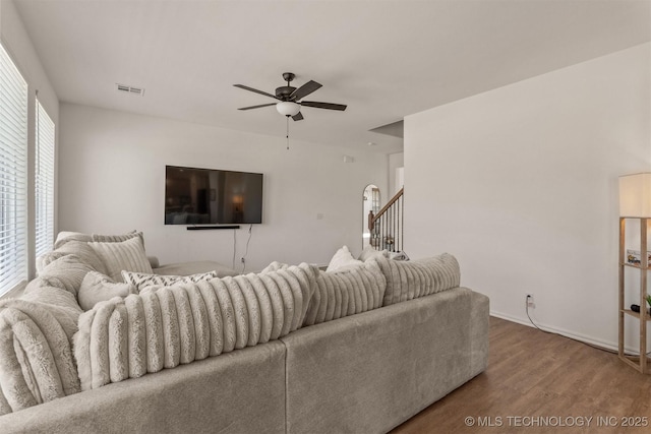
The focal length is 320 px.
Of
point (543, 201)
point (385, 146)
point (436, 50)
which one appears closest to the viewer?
point (436, 50)

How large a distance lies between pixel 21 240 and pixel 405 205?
409 cm

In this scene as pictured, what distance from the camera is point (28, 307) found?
0.88 m

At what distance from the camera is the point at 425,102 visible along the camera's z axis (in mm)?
3992

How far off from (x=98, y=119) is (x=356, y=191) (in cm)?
459

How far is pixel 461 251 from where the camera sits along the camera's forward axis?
392cm

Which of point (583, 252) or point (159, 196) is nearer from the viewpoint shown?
point (583, 252)

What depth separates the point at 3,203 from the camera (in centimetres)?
204

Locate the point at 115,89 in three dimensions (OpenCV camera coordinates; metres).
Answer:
(-2.40, -1.45, 3.68)

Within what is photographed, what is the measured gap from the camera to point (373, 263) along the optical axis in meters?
1.81

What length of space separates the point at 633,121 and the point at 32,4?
4604 mm

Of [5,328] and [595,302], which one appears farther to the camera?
[595,302]

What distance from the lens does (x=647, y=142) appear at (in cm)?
261

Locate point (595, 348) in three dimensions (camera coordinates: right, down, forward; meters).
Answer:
(2.35, 1.14, 2.80)

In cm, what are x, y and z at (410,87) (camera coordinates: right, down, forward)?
(93, -142, 354)

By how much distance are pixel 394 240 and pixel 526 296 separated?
2.51m

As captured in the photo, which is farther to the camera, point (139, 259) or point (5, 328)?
point (139, 259)

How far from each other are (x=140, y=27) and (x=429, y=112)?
3.34 metres

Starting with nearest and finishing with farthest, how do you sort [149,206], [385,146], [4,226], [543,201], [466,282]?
[4,226]
[543,201]
[466,282]
[149,206]
[385,146]

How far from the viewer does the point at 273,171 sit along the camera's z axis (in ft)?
19.2

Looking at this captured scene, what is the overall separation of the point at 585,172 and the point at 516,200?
636 mm

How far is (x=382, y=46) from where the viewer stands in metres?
2.66

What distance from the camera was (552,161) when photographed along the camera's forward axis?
316 centimetres
